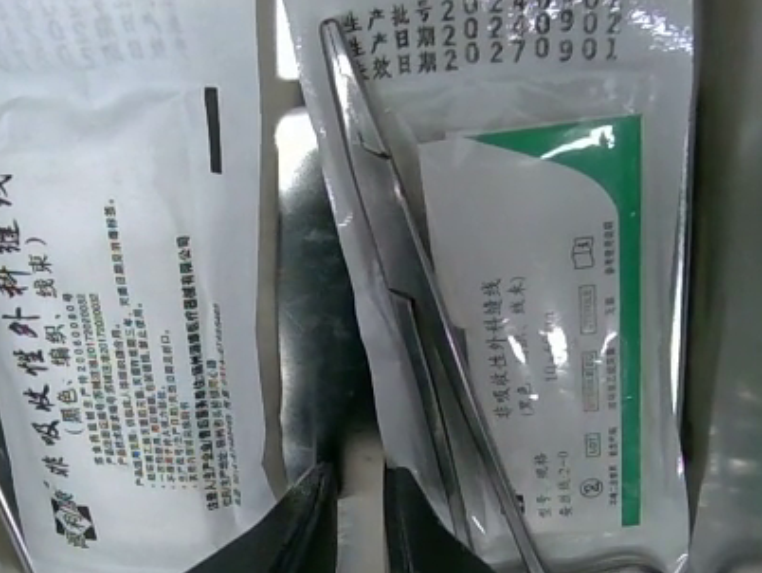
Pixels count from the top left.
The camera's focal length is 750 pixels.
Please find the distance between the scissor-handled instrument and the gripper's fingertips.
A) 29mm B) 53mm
B
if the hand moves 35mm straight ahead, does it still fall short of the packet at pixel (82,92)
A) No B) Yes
A
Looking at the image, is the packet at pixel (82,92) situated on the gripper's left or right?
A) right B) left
B
